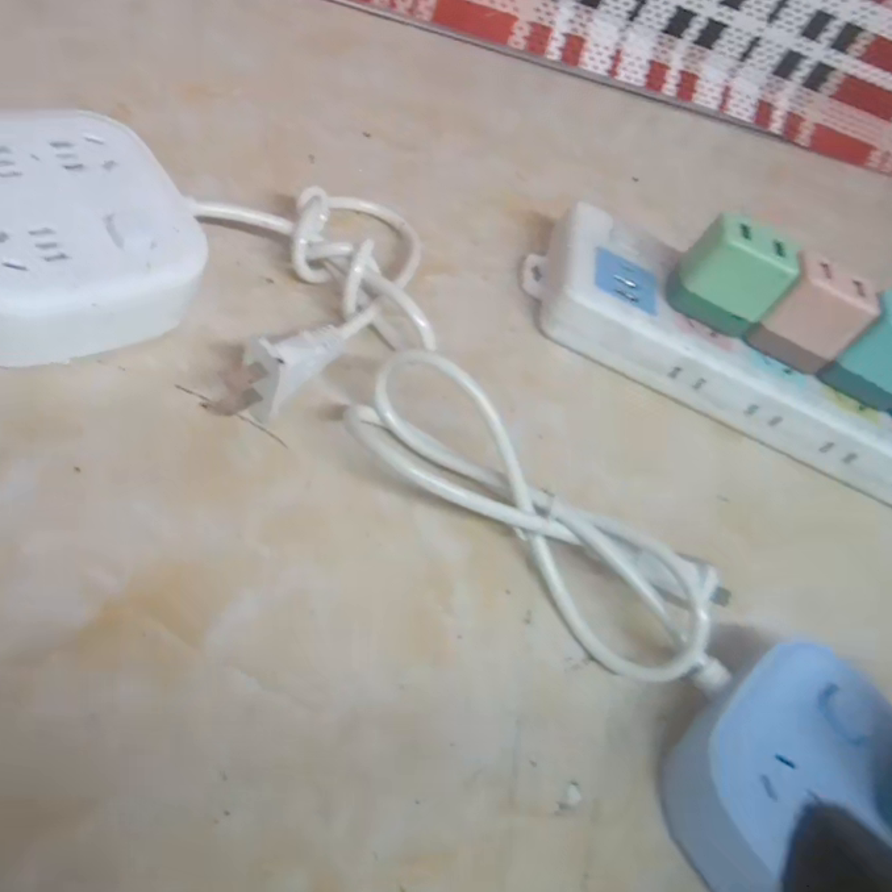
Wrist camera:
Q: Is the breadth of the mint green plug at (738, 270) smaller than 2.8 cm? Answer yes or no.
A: No.
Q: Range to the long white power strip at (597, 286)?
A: 42.3 cm.
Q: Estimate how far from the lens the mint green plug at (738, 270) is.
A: 40.9 cm.
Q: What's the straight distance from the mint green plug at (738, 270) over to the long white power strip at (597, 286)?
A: 6.2 cm.
